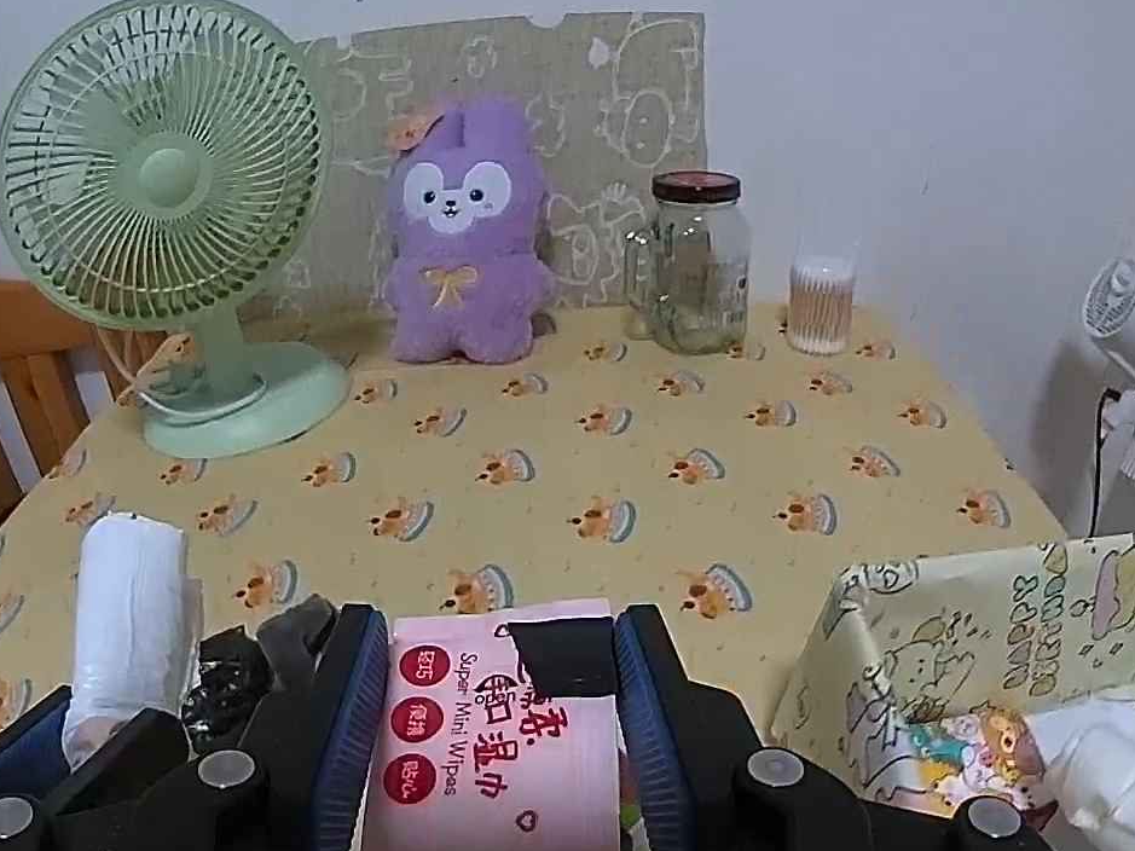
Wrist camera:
> Which way across the photo must the cartoon-print storage box located at x=957, y=630 be dragged so that it reaches the purple plush rabbit? Answer right or left.
Left
> Is the 10 inches finger gap too small to fit the purple plush rabbit? Write 1 for yes and 0 for no.
0
> If the robot picked up the purple plush rabbit and set it down at the cartoon-print storage box located at x=957, y=630, would the object move farther from the camera or closer to the camera?
Closer
